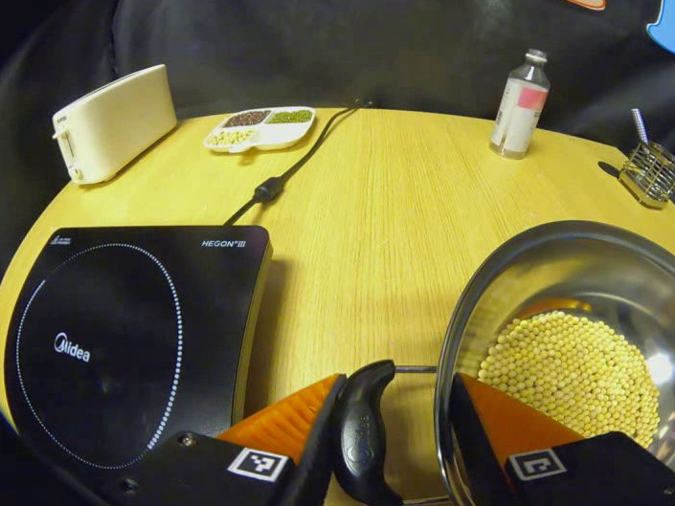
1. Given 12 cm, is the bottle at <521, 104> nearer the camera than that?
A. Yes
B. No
B
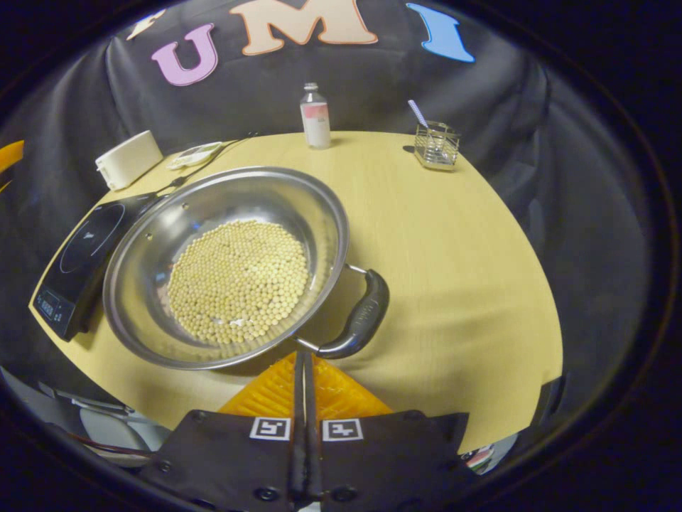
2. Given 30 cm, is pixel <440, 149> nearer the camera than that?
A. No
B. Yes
A
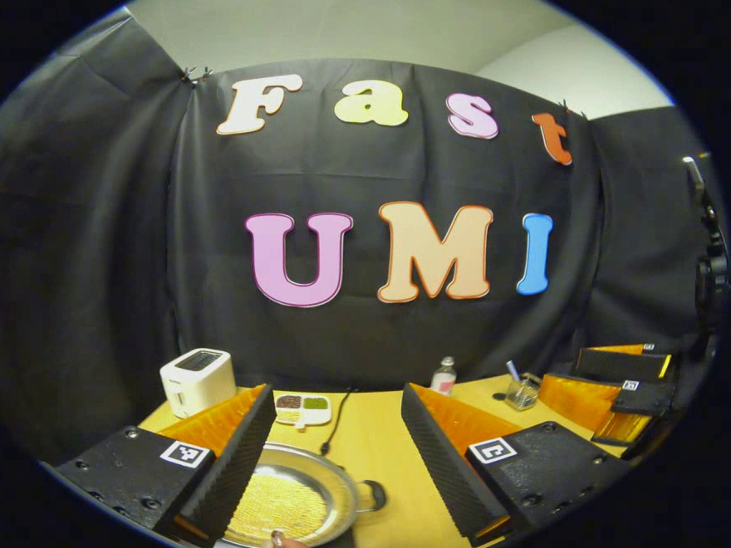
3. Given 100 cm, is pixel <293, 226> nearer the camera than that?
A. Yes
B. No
A
